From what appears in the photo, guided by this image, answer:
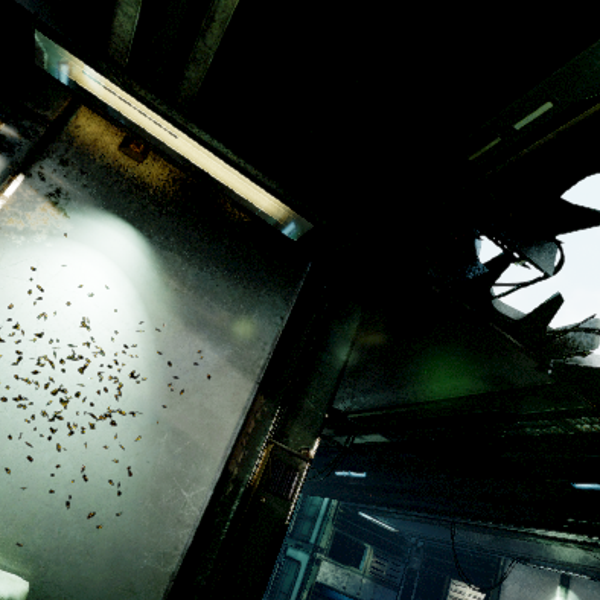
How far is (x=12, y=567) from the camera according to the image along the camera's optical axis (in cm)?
196

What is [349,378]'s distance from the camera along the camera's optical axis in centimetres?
609

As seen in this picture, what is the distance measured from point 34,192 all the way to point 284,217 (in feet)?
4.37

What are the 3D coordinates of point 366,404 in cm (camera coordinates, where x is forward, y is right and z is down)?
(666, 91, 147)

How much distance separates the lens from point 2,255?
2.31 metres

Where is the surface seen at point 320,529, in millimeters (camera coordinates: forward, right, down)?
(14187, 612, 6958)

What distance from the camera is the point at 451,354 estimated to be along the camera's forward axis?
4.67 meters

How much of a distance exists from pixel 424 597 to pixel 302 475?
14.3 m

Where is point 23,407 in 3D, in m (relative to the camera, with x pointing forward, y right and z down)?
(2.07, -1.21, 0.47)

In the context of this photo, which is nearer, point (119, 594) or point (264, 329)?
point (119, 594)

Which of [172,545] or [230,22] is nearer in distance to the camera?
[230,22]

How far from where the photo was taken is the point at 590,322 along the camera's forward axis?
161 inches

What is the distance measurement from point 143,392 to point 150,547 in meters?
0.75

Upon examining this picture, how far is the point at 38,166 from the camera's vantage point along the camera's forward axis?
2.51 m

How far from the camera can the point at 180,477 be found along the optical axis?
2.39 meters

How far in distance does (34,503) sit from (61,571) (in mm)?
326

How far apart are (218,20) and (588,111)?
1679 mm

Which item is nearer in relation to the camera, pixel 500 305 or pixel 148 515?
pixel 148 515

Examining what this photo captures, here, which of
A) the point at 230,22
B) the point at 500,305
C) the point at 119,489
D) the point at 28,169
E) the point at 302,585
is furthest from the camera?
the point at 302,585

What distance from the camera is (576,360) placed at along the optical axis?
426cm

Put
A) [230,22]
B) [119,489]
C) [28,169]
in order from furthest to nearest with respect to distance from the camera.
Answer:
[28,169] → [119,489] → [230,22]

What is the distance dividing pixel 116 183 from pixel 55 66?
63cm

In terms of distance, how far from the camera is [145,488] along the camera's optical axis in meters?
2.30
